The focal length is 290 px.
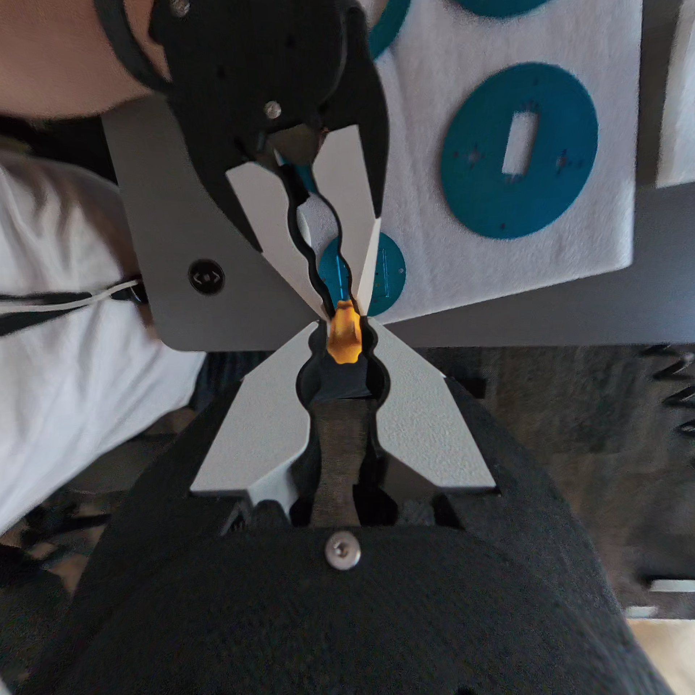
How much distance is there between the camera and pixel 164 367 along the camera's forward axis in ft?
1.117

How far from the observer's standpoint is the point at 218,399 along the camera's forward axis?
88 mm

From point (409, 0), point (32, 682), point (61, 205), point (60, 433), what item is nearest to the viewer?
point (32, 682)

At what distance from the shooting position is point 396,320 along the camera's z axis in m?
0.285

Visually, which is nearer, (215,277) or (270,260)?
(270,260)

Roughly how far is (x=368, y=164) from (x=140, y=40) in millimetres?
151

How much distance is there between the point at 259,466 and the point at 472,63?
305 mm

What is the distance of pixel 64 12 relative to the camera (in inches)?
6.62

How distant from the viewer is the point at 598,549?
130.8 centimetres

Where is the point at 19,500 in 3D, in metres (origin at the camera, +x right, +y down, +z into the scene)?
(-0.253, 0.118, 0.225)

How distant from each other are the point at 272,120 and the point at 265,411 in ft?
0.408

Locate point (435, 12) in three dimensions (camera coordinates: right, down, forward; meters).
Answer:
(0.063, -0.240, 0.209)

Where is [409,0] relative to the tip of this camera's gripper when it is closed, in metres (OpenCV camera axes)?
(0.045, -0.229, 0.051)

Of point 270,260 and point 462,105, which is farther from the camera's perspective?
point 462,105

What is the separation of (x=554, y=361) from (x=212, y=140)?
3.924ft

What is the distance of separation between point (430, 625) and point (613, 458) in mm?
1564

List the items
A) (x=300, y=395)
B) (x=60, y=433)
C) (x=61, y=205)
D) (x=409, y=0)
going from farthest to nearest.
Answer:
(x=61, y=205) > (x=60, y=433) > (x=409, y=0) > (x=300, y=395)

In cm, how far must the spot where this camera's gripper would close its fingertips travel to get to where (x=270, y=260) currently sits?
5.5

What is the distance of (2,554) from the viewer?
3.069 feet

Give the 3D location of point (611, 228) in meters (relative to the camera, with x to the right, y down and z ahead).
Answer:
(0.226, -0.102, 0.250)

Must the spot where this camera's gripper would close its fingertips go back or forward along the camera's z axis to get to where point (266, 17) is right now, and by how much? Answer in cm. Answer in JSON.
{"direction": "back", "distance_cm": 4.5}

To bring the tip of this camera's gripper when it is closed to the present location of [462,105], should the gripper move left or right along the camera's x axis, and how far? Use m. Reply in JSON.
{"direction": "right", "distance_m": 0.091}

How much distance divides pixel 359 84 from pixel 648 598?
2327 millimetres

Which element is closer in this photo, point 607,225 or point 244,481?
point 244,481

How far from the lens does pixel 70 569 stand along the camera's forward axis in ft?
4.913

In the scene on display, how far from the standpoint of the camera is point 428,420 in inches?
3.16

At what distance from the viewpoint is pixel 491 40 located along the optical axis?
21.3cm
